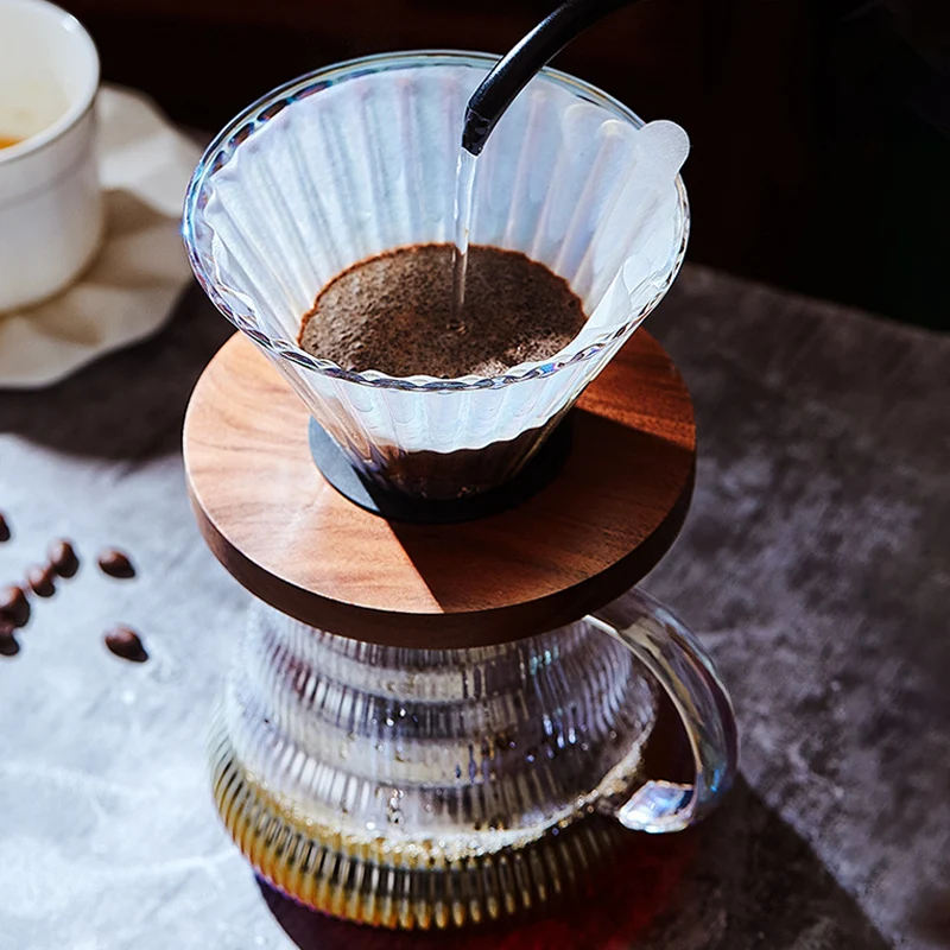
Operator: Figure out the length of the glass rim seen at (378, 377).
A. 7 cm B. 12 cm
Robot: B
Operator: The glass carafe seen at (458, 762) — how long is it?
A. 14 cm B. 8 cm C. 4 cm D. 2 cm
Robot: A
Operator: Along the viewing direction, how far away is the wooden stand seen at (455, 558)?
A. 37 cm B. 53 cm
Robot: B
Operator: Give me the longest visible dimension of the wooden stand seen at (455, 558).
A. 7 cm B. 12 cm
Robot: B
